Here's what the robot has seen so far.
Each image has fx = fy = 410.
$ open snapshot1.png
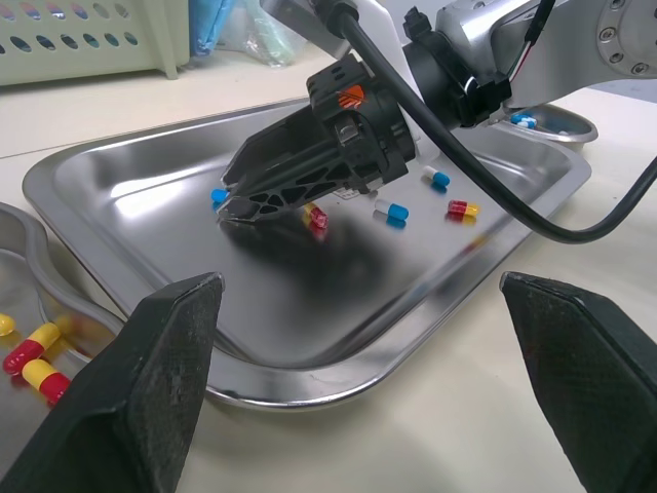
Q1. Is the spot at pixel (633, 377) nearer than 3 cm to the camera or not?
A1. no

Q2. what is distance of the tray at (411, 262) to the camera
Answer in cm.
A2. 19.7 cm

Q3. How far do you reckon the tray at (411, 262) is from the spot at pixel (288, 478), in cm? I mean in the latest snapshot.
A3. 11.7 cm

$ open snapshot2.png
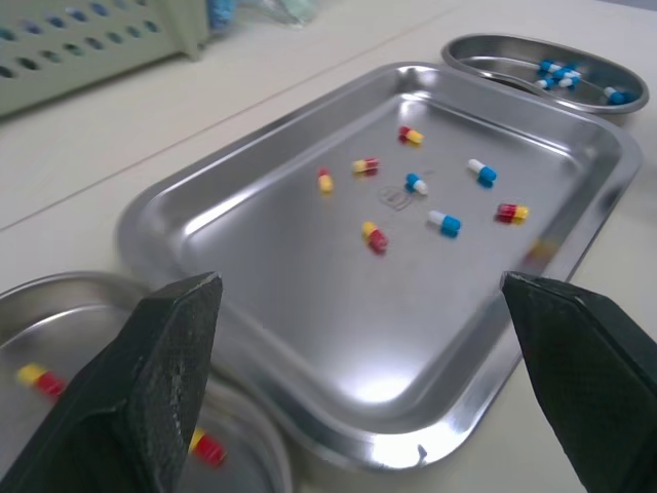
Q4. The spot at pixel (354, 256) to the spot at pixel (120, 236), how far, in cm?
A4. 12.3 cm

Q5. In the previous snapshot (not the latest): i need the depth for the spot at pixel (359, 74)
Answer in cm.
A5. 16.1 cm

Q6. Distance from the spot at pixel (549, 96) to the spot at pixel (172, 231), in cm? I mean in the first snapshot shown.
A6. 18.8 cm

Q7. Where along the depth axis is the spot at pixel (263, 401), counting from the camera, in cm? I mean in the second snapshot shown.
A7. 14.6 cm

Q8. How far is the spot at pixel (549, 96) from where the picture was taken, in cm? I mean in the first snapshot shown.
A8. 18.4 cm

